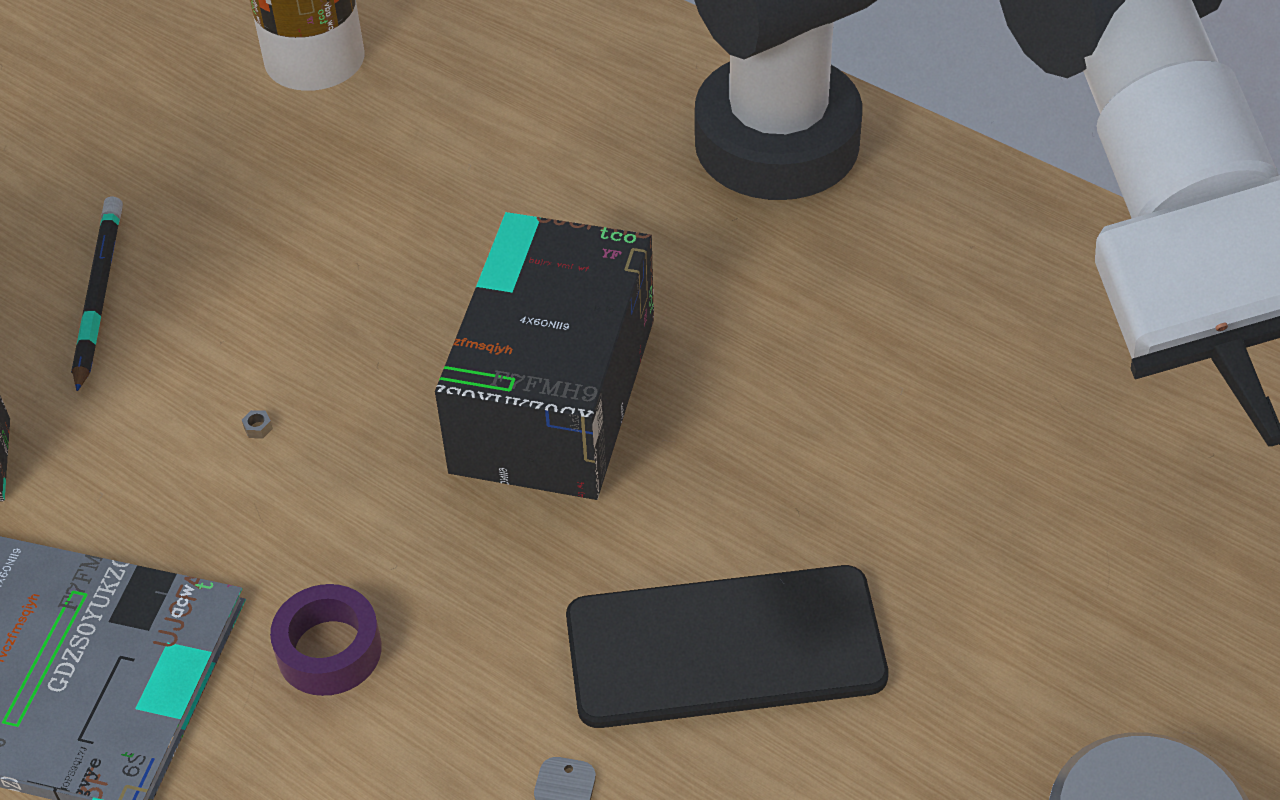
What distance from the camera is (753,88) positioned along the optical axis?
105.8 cm

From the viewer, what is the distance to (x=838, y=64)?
7.777 ft

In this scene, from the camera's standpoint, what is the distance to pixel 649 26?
3.908ft

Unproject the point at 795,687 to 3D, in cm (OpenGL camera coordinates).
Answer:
(7.0, -12.9, -88.5)

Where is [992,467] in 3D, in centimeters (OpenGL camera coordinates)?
(17.3, -3.3, -97.2)

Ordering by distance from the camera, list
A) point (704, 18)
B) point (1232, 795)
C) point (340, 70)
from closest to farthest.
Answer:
point (1232, 795) < point (704, 18) < point (340, 70)

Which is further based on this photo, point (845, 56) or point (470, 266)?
point (845, 56)

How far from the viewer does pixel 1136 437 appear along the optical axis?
98.1cm

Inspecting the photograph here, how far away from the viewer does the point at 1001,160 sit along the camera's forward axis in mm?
1110

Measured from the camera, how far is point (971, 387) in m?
1.005

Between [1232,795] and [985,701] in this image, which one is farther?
[985,701]

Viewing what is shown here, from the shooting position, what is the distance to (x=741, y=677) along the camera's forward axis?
0.889m

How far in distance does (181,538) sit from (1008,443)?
408mm

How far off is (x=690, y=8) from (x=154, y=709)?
551 mm

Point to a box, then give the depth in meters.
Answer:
(547,355), 0.939 meters

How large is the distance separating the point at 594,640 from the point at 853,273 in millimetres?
271

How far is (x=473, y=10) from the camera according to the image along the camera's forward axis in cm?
120.5

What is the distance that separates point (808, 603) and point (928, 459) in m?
0.111
